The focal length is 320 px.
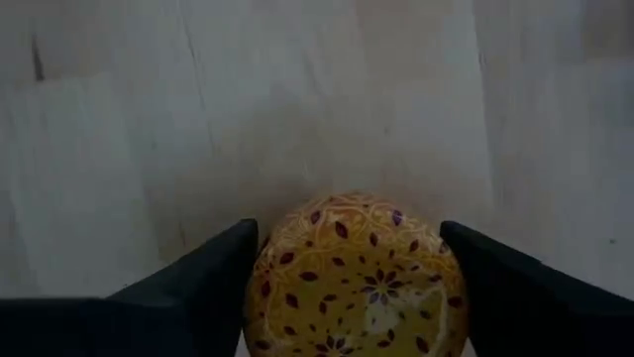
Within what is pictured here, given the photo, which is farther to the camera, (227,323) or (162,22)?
(162,22)

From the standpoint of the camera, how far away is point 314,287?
0.077m

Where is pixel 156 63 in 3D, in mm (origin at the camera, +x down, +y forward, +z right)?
(-39, 106, -54)

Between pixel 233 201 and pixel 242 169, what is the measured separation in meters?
0.012

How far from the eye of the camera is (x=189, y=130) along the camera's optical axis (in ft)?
0.360

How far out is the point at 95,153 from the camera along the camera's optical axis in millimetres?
108

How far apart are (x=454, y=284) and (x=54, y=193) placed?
5.05 inches

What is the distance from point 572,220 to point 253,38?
0.461 feet

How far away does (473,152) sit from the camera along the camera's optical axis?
0.120 metres

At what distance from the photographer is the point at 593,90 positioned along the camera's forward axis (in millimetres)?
121

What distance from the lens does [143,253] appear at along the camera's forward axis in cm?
11.4

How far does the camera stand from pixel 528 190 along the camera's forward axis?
12.4 centimetres

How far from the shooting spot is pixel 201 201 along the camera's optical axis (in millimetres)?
113

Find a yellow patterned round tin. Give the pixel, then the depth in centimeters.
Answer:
(359, 273), 7.7 centimeters

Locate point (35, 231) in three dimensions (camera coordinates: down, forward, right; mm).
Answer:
(17, 109, -97)

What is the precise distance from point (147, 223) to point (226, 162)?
0.116 ft

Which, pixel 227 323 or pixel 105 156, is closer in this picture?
pixel 227 323
